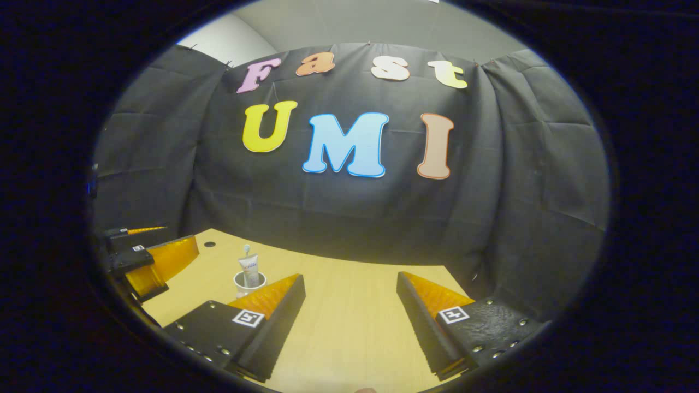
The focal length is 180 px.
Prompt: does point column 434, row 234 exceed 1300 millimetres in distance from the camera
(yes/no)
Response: no

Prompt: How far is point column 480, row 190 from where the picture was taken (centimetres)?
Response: It's about 58.7 centimetres away.

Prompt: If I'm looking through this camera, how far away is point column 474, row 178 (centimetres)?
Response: Maybe 58.5 centimetres.

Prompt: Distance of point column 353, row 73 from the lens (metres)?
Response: The camera is 0.592 metres from point column 353, row 73.

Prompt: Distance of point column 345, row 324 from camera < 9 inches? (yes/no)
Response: no

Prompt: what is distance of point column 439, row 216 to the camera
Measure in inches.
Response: It's about 24.9 inches away.

